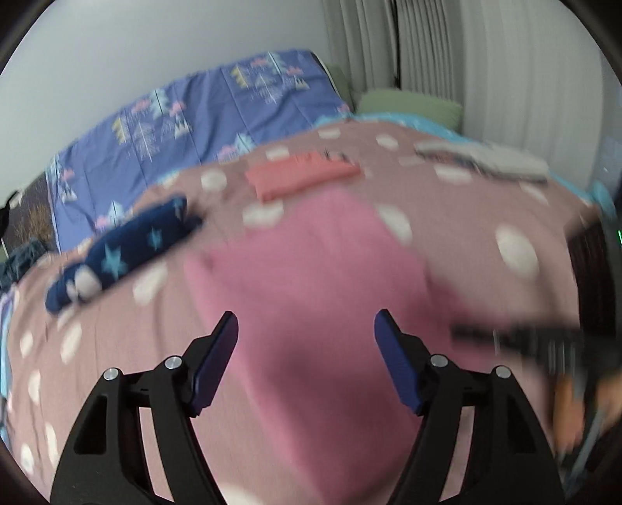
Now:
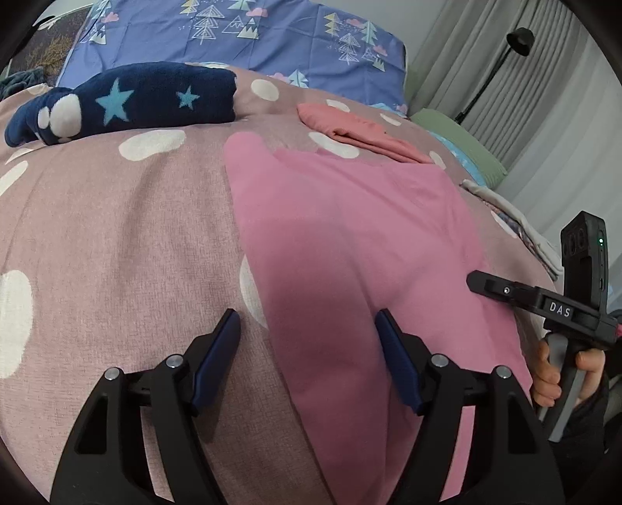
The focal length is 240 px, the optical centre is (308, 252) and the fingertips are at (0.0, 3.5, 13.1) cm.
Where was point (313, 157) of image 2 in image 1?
[243, 245]
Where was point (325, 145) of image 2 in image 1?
[255, 221]
